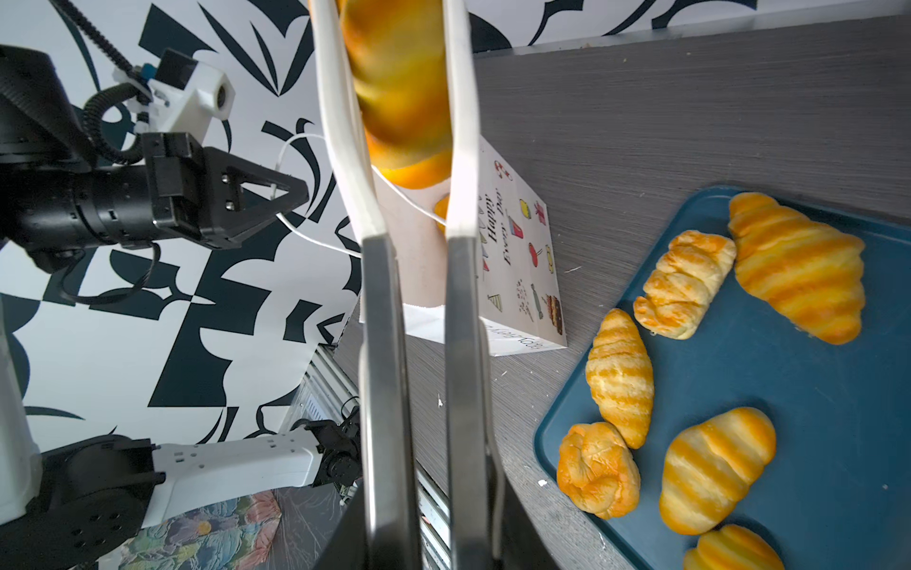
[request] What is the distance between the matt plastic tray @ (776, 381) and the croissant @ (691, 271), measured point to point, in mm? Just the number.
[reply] 118
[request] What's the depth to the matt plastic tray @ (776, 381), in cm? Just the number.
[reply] 30.4
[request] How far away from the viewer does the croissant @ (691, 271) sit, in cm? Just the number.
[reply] 33.1
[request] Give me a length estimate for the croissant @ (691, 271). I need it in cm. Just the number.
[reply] 11.2
